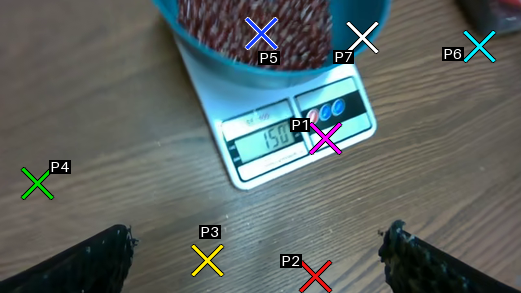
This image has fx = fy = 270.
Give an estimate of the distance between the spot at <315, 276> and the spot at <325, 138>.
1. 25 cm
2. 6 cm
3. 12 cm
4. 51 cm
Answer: 3
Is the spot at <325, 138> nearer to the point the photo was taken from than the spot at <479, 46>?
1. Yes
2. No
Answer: 1
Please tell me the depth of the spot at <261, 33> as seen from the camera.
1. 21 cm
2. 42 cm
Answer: 1
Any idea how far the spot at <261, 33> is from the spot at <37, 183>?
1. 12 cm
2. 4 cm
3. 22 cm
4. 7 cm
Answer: 3
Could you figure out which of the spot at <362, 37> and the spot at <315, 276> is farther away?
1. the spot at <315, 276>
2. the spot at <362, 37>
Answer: 1
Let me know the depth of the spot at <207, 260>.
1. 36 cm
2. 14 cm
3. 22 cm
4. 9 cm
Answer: 3
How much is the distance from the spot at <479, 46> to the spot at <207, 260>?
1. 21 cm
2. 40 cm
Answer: 2
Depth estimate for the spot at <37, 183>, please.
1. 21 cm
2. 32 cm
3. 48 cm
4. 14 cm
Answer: 1
